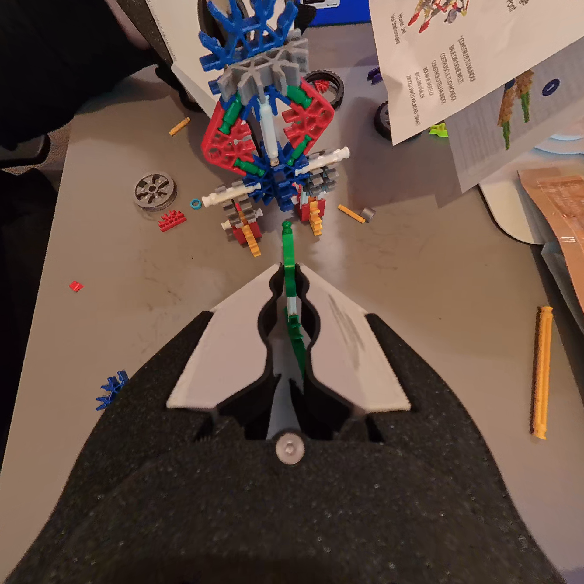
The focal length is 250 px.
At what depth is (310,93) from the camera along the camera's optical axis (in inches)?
3.96

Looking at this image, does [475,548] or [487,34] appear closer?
[475,548]

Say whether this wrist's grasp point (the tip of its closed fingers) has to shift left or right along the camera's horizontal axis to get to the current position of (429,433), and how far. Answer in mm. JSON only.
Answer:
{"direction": "right", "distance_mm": 32}

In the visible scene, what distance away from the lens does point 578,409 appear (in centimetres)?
15.6

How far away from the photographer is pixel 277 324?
0.601 ft

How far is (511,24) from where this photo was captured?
3.78 inches

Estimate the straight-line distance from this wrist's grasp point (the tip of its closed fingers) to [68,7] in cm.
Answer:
27.6

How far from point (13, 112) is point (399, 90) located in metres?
0.351

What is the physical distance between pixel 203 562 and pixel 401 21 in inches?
8.70

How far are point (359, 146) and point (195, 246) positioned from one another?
17.3 centimetres

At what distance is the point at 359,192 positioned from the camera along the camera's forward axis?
0.211 meters

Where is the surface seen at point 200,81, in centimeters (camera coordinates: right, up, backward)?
(-4.6, 10.4, -12.2)

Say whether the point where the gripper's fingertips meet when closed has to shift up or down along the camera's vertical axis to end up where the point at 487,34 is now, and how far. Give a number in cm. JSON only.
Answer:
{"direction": "up", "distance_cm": 9.2}

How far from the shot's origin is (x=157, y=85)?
0.851 feet

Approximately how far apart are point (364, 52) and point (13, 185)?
44.8 centimetres

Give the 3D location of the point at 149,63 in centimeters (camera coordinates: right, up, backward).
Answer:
(-13.8, 22.1, -23.7)

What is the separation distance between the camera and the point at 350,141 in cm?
22.7

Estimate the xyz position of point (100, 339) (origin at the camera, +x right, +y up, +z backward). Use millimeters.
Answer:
(-145, -36, -186)

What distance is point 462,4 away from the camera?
0.110 m

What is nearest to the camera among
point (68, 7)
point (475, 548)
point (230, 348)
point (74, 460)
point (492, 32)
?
point (475, 548)

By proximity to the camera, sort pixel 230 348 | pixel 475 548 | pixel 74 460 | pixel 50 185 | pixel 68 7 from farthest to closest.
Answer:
1. pixel 50 185
2. pixel 68 7
3. pixel 74 460
4. pixel 230 348
5. pixel 475 548

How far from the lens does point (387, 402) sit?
0.065 metres

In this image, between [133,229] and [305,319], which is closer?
[305,319]

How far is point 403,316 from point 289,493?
158 millimetres

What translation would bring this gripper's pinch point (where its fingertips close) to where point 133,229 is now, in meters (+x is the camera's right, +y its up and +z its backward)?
(-0.138, 0.039, -0.060)

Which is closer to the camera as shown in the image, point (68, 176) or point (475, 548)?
point (475, 548)

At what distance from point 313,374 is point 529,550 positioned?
5.0 cm
